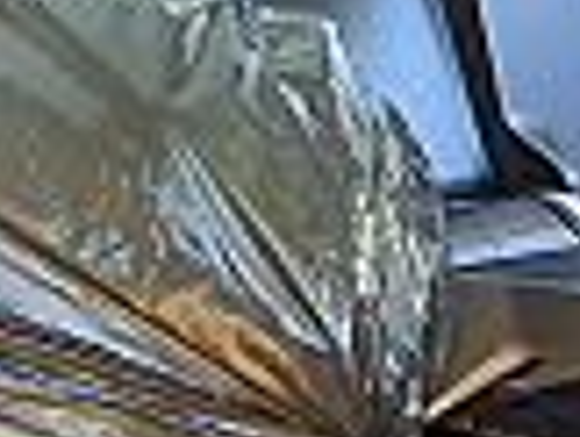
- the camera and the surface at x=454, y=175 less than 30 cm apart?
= Nope
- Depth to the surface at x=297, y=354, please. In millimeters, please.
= 129
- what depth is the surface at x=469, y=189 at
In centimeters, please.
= 52.2
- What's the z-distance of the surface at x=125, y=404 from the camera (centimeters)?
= 12.7
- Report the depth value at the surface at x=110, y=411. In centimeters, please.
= 12.6
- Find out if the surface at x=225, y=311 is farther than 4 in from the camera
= Yep
